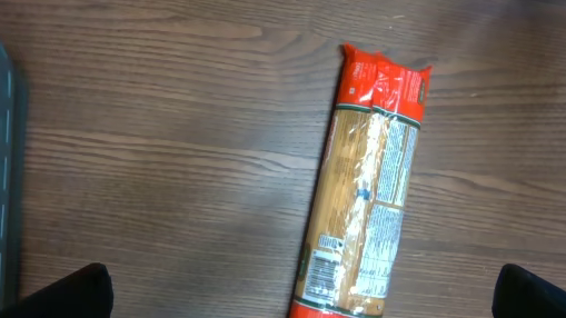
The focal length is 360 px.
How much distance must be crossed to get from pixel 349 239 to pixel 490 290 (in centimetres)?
23.3

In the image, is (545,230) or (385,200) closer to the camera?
(385,200)

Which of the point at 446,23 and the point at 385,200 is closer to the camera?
the point at 385,200

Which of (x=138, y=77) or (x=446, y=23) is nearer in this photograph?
(x=138, y=77)

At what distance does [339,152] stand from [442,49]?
16.6 centimetres

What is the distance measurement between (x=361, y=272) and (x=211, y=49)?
0.825ft

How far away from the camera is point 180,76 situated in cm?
34.9

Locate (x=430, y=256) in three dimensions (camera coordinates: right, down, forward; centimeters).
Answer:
(14.8, 9.7, 35.5)

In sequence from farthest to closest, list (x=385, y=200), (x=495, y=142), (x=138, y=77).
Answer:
(x=495, y=142), (x=138, y=77), (x=385, y=200)

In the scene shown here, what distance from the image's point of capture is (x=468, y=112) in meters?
0.370

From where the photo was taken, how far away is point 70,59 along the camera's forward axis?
34.3cm

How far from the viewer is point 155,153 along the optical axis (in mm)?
342

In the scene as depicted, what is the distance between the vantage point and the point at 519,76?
1.239ft

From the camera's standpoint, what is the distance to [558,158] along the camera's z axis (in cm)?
37.4

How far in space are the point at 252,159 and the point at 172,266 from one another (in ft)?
0.402

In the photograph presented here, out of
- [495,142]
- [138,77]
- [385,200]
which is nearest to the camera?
[385,200]

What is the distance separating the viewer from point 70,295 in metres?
0.078

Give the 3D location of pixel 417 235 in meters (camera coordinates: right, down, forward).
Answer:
(0.135, 0.076, 0.356)

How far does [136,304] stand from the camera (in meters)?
0.332

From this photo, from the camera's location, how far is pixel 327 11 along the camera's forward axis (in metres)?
0.366

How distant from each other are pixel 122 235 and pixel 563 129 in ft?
1.524

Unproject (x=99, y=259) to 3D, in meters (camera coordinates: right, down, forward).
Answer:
(-0.165, 0.091, 0.332)

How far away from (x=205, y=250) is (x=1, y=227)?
0.160m
